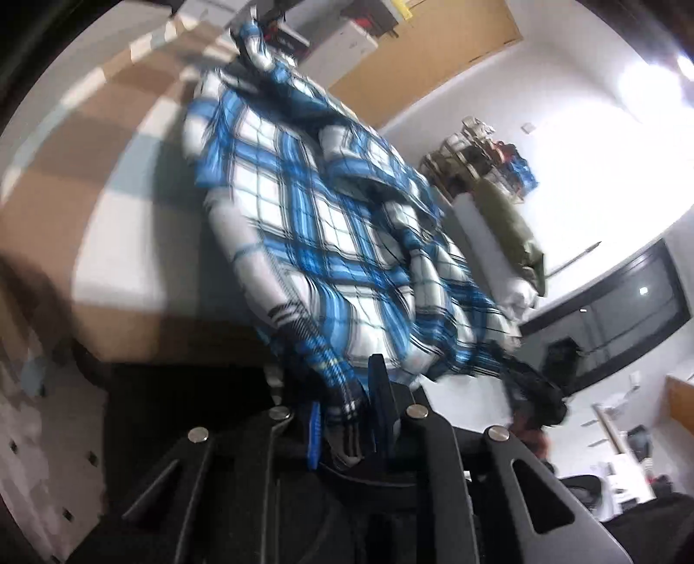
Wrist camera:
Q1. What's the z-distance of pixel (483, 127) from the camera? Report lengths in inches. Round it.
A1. Roughly 51 in.

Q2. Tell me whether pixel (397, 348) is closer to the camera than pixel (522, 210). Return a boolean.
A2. True

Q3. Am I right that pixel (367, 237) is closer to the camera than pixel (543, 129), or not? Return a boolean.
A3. True

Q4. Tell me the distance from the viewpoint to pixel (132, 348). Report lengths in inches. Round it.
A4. 4 in or so.

